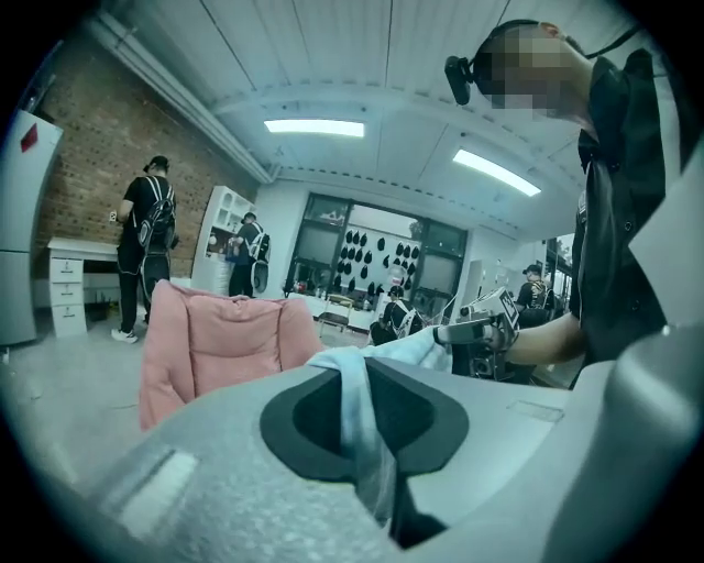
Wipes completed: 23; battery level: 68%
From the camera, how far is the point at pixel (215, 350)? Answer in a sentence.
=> Its depth is about 0.45 meters.
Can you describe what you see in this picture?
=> A fisheye view of a bright room where several people wearing backpack-like gear are working, with a pink armchair in the middle and a light blue cloth close to the camera, near a person in dark clothes.
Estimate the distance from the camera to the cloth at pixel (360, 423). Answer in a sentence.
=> I'd say 0.08 meters.
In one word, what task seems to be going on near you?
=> Wiping
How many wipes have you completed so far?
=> I have completed 23 wipes so far.
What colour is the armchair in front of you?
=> Pink
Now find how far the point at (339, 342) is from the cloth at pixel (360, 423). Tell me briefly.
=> Around 2.57 meters.
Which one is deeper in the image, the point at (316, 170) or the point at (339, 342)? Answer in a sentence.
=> The point at (316, 170) is the more distant one.
